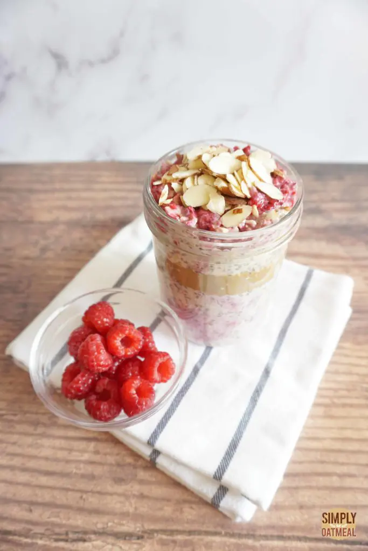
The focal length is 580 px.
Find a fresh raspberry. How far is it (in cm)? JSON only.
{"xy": [104, 400], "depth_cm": 31.7}
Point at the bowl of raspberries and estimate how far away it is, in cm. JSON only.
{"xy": [108, 359], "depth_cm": 31.0}
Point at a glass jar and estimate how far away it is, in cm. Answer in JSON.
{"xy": [217, 263], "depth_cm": 29.4}
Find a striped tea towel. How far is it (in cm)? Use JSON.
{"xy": [227, 384], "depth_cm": 33.2}
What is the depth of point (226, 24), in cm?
38.3
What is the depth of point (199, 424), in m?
0.315
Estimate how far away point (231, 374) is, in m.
0.337
